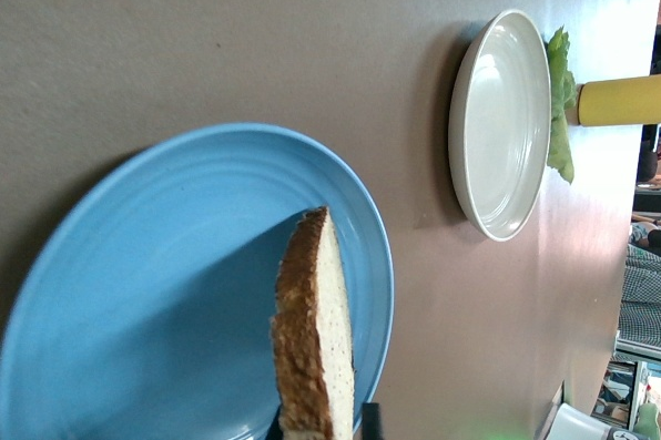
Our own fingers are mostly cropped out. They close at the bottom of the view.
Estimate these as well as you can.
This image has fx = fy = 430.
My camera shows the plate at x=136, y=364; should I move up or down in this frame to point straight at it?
up
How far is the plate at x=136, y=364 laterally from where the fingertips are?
left: 8.0 cm
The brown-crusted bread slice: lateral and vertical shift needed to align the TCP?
left: 0.2 cm, up: 4.8 cm
